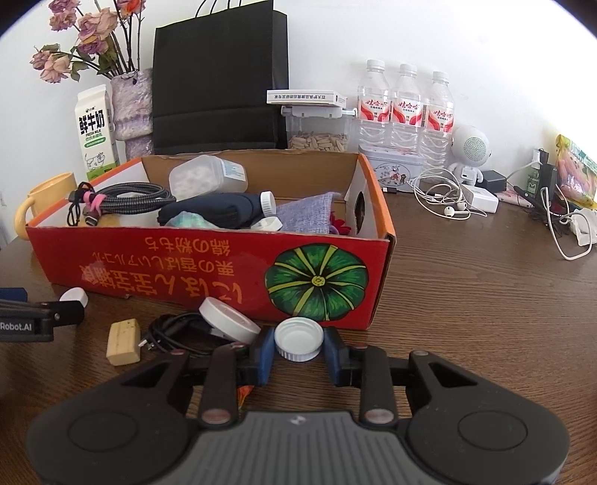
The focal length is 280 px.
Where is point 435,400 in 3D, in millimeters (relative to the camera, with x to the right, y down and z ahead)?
(34, 33, 57)

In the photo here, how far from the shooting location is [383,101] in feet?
1.361

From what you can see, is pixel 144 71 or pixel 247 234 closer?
pixel 247 234

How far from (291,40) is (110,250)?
513mm

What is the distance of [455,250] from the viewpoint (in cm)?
27.3

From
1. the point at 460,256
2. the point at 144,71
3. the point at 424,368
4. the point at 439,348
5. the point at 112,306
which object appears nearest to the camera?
the point at 424,368

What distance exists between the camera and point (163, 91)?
40.4cm

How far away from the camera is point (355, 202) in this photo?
0.288 meters

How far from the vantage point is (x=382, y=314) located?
196mm

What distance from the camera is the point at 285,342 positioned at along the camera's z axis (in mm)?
129

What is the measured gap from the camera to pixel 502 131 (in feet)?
1.375

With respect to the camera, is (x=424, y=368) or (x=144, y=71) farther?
(x=144, y=71)

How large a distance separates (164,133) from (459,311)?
0.557 metres

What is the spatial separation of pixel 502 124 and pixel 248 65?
51.8 centimetres

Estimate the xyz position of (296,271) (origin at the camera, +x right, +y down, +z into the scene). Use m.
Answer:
(-0.001, 0.001, 0.157)

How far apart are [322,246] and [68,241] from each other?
201 millimetres

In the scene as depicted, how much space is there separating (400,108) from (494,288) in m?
0.364

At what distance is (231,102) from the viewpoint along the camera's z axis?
0.404m

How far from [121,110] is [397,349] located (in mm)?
619

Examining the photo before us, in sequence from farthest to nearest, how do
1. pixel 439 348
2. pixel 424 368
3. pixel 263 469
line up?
pixel 439 348 > pixel 424 368 > pixel 263 469

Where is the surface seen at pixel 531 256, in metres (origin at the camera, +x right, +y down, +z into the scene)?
(0.310, -0.018, 0.273)

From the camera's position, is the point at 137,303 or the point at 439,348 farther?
the point at 137,303

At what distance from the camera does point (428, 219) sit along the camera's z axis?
337 millimetres
